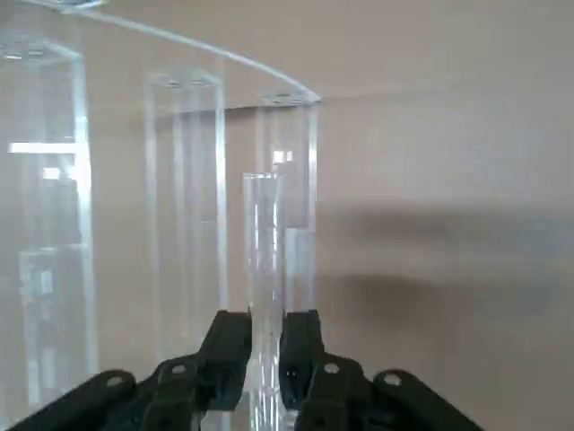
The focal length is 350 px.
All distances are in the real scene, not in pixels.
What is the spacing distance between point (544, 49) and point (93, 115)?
0.46 m

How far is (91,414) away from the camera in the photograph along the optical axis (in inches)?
3.28

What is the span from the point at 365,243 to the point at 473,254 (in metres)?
0.09

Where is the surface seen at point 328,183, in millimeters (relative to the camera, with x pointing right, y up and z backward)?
(37, 34, -329)

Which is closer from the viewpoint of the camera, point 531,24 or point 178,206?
point 531,24

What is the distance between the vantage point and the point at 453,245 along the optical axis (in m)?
0.30

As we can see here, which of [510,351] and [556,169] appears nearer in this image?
[556,169]

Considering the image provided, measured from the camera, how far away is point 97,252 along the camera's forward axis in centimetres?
43.6

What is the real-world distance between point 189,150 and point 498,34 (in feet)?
0.99

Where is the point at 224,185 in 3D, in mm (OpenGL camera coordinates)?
(-68, 36, -365)

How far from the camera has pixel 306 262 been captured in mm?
344

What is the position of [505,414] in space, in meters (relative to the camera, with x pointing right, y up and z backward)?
(0.185, -0.168, -0.296)

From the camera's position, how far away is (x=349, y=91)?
0.31 meters

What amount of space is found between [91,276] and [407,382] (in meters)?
0.45

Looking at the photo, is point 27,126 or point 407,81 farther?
point 27,126

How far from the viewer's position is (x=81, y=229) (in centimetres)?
44.3

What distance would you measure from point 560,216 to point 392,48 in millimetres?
194

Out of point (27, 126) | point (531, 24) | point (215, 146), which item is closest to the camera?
point (531, 24)

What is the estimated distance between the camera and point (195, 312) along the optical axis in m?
0.39

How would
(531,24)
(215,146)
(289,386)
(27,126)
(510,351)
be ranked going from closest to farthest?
(289,386), (531,24), (510,351), (215,146), (27,126)

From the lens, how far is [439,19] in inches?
11.20

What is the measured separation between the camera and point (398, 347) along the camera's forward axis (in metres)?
0.32

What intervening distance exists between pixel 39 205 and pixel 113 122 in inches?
6.67
